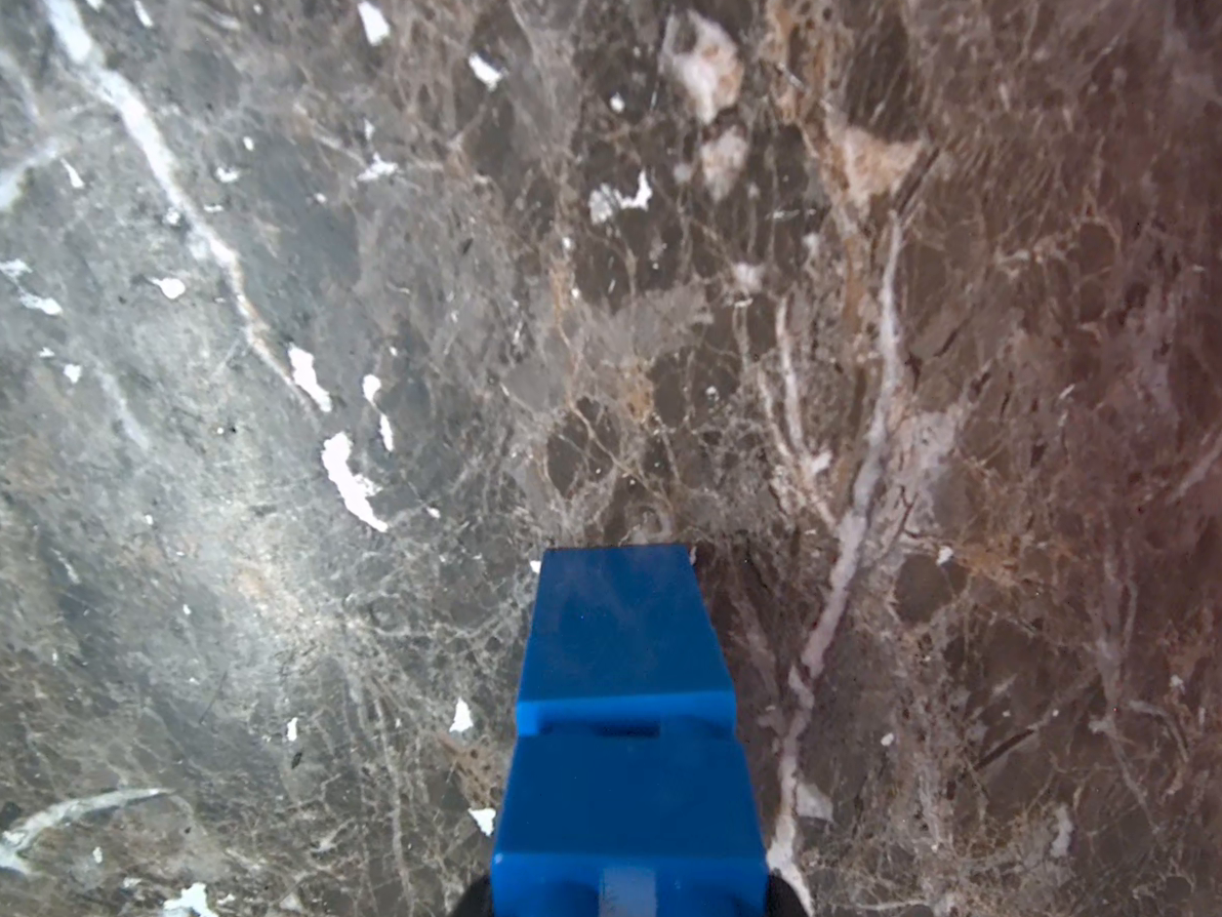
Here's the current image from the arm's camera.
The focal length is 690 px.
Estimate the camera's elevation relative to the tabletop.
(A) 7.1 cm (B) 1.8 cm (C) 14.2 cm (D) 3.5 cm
(C) 14.2 cm
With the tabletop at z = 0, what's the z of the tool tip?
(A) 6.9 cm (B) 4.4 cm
(A) 6.9 cm
